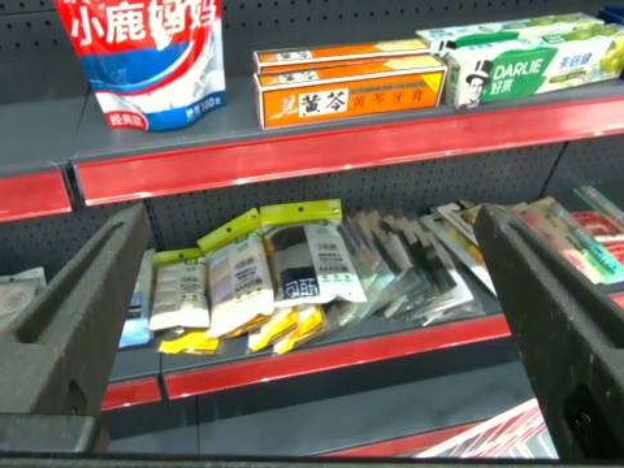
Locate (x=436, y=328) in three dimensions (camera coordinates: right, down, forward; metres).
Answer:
(0.205, 0.160, 0.758)

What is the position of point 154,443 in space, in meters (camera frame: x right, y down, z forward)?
(-0.361, 0.476, 0.954)

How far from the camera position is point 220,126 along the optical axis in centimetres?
42.9

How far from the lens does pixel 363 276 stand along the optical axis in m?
0.767

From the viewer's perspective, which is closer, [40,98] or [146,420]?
[40,98]

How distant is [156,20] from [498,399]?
111.4 cm

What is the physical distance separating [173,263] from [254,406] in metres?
0.427

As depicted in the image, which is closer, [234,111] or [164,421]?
[234,111]

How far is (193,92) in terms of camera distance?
1.376 feet

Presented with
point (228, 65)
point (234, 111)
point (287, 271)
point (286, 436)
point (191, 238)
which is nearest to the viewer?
point (234, 111)

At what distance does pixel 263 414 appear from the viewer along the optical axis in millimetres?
1032

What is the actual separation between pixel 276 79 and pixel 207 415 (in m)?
0.846

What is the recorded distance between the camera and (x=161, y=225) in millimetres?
810

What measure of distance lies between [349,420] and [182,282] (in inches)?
21.76

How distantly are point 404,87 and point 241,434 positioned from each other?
0.873 metres

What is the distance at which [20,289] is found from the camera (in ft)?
2.443

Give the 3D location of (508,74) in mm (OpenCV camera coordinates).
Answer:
(199, -164, 464)

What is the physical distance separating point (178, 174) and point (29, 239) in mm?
561

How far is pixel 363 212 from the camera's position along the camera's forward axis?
2.994 feet

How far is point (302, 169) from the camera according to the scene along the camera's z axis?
0.430 metres

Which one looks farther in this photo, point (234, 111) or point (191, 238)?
point (191, 238)

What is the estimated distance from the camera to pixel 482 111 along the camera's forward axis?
46.7 centimetres

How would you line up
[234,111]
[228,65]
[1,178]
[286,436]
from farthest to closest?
[286,436] → [228,65] → [234,111] → [1,178]
